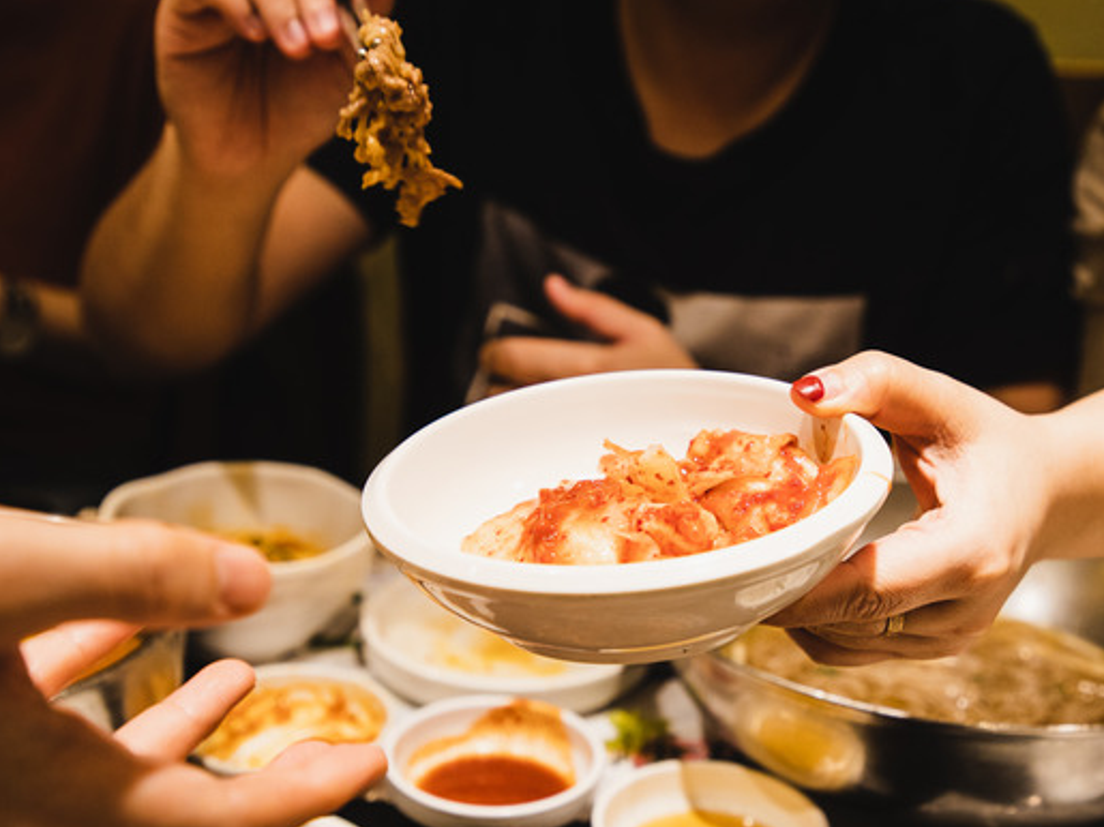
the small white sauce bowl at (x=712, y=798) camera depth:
22.4 inches
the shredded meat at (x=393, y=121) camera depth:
19.1 inches
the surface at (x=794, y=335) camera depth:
33.0 inches
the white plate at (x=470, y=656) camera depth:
27.3 inches
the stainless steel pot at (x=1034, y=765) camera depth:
20.3 inches
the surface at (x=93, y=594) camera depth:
12.5 inches
